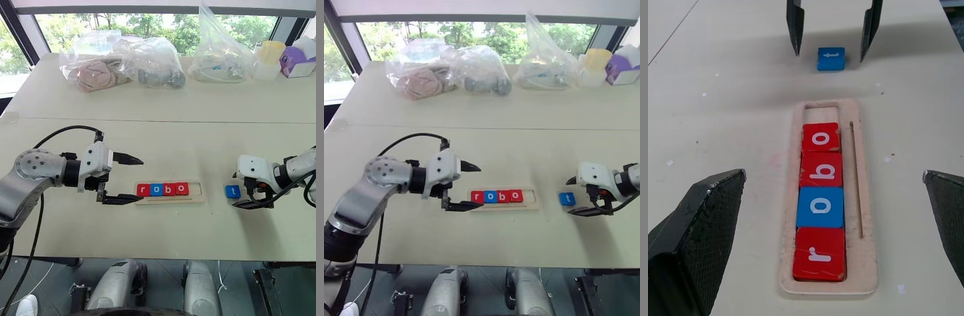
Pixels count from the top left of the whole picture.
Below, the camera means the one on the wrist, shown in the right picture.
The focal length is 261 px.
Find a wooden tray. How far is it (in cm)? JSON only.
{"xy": [857, 263], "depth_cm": 15.2}
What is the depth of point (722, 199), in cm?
7.9
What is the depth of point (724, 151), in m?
0.220
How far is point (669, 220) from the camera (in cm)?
6.3
